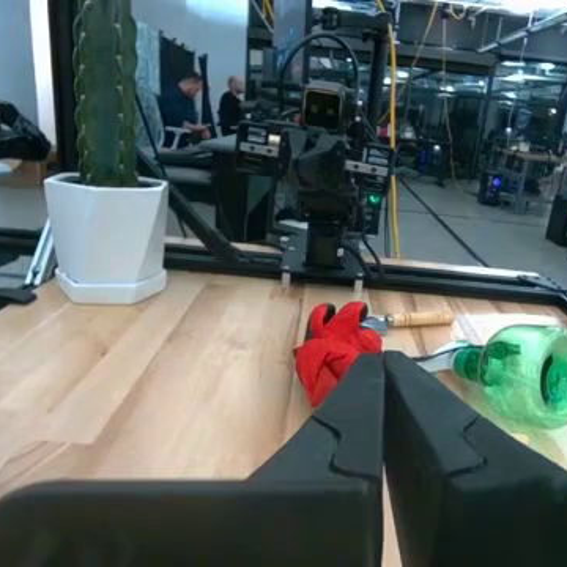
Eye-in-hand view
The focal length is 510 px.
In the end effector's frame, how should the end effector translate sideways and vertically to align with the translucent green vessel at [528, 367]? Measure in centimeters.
15.1cm to the right / 15.5cm down
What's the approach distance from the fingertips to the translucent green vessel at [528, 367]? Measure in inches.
10.8in
